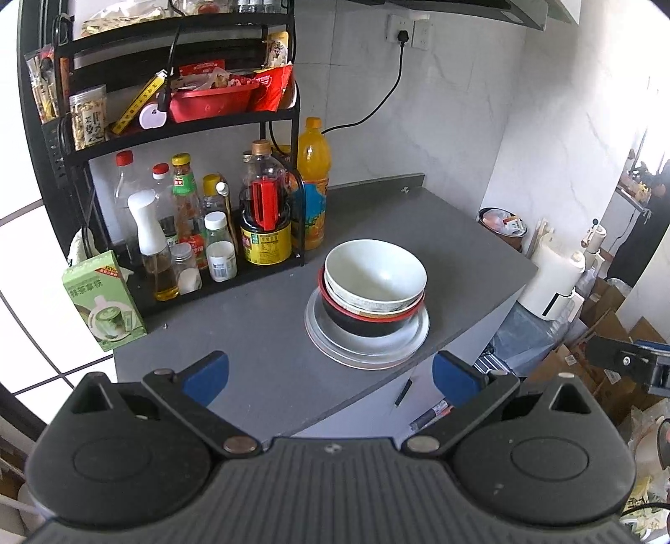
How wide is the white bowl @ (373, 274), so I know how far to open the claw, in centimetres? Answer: 16.0 centimetres
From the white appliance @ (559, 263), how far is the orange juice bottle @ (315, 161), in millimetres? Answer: 868 millimetres
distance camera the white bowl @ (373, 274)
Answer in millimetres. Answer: 543 millimetres
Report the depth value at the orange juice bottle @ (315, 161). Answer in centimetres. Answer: 58.2 centimetres
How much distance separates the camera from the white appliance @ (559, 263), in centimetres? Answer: 84.9 centimetres
